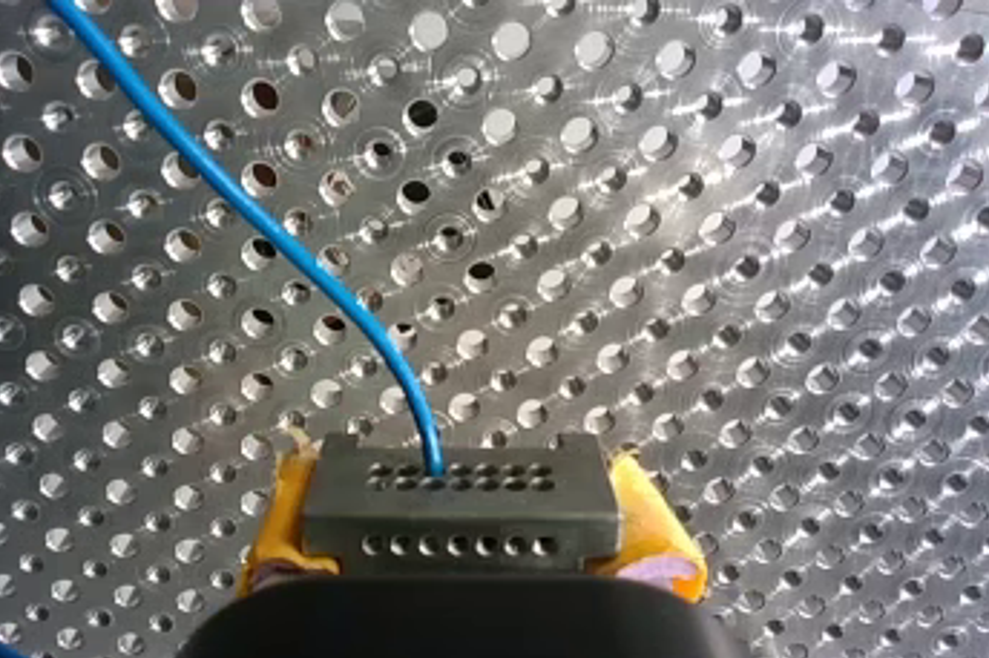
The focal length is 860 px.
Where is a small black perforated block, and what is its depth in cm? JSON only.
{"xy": [516, 515], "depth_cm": 11.6}
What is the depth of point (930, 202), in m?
0.226
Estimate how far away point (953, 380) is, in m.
0.248
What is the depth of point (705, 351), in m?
0.244
